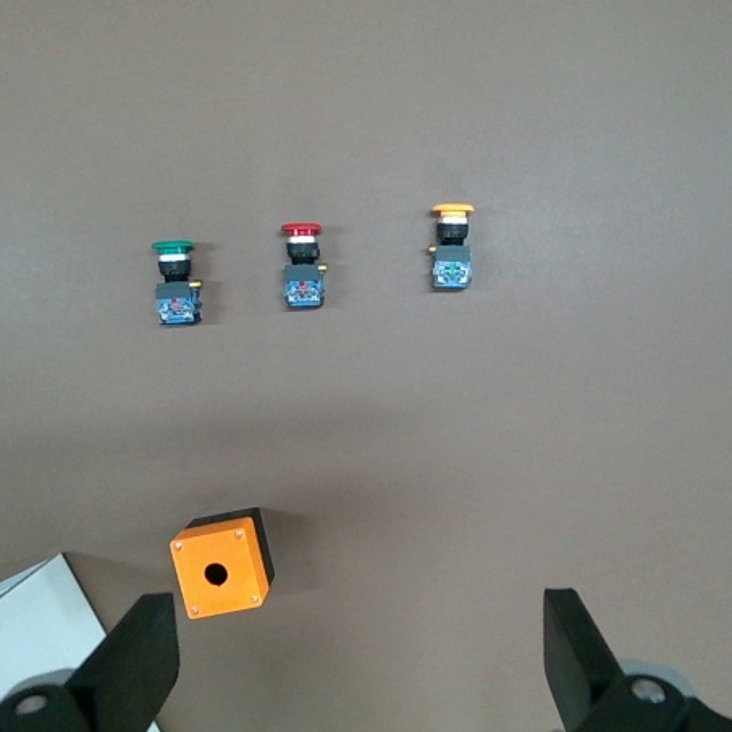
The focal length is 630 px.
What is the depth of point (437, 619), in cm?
65.0
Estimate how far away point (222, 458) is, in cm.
63.3
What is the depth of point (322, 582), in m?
0.647
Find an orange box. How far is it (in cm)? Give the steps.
Position in the image: (220, 553)
Edge pixels: (177, 574), (268, 553)
Span in pixels = √((268 − 177)² + (574 − 553)²) = 93 px
Physical span ≈ 8.6 cm
Distance = focal length × physical span / span in pixels = 630 × 8.6 / 93 = 58.3 cm
